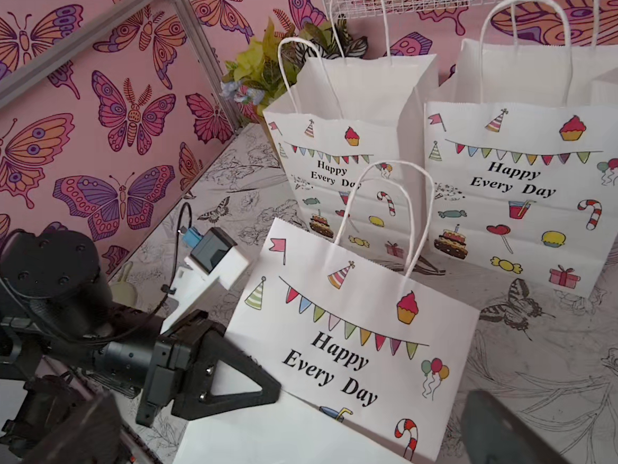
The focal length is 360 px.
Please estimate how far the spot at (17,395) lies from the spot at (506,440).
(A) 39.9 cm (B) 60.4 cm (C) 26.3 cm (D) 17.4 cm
B
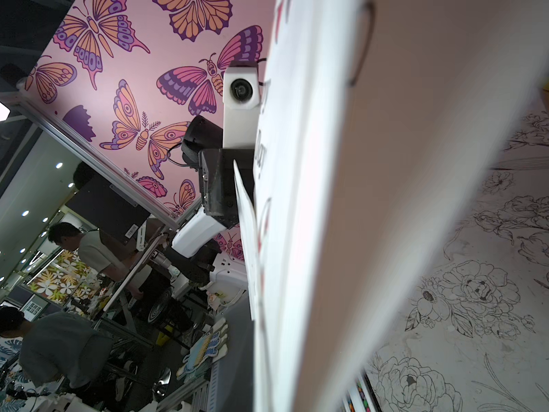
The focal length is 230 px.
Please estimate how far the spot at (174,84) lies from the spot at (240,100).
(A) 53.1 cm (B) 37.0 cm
A
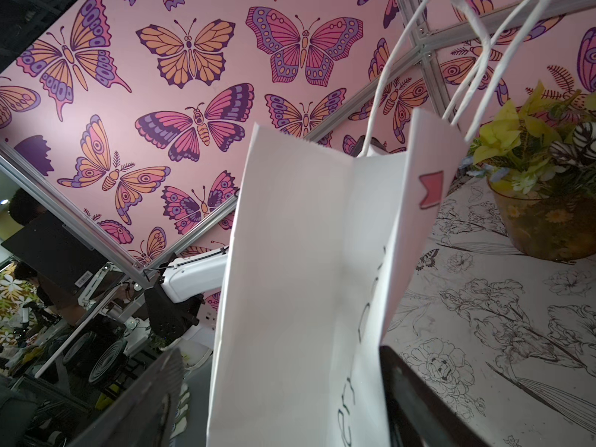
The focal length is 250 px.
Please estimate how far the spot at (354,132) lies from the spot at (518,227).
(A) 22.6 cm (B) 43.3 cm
B
